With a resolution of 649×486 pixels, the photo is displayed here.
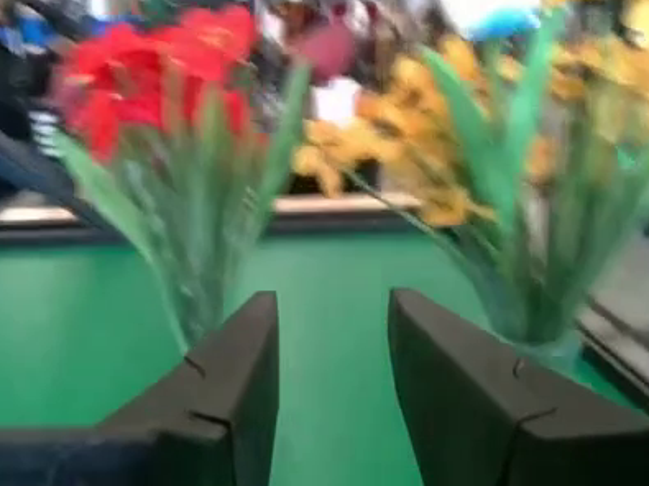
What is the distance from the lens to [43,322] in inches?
21.50

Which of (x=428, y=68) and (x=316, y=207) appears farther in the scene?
(x=316, y=207)

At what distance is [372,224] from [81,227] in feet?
1.452

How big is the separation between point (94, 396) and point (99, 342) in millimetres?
88

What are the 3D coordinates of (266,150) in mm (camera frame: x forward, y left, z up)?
(309, 34, 55)

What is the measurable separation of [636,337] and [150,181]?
2404mm

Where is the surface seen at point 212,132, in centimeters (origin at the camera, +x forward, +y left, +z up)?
(29.0, 6.2, 6.2)

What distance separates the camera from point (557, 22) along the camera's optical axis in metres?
0.239

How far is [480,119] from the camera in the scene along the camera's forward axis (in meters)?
0.239

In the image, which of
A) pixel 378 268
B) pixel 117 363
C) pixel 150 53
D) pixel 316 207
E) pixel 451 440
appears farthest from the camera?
pixel 316 207

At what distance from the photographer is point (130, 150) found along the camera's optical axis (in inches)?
11.70

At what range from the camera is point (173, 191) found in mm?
298

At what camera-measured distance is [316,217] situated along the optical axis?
850 mm

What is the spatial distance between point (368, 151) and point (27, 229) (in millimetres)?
687

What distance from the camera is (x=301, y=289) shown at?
64.1 centimetres

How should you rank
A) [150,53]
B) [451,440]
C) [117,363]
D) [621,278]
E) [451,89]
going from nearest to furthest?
[451,440]
[451,89]
[150,53]
[117,363]
[621,278]

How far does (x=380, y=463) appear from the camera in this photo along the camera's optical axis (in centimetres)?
39.0

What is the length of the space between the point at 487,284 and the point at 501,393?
21.5 centimetres

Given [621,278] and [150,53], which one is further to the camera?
[621,278]

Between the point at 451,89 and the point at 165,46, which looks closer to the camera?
the point at 451,89

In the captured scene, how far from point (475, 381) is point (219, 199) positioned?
0.246 metres

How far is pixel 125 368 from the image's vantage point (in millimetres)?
476

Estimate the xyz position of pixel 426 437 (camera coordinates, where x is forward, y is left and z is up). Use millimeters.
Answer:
(88, -16, -31)
